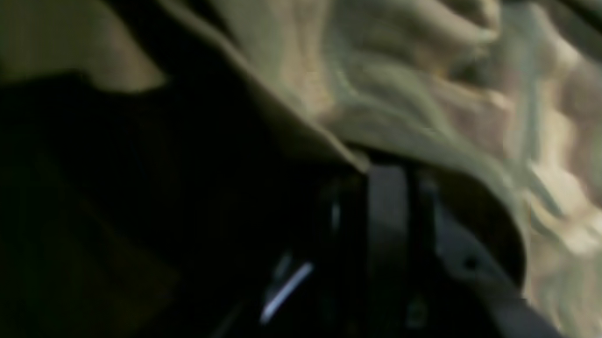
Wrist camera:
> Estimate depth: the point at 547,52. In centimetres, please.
16.4
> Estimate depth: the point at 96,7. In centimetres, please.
10.9
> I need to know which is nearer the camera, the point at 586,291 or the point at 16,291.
point at 16,291
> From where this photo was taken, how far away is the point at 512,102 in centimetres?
15.8
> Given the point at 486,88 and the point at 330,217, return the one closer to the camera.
point at 330,217
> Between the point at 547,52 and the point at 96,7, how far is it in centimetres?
14.0
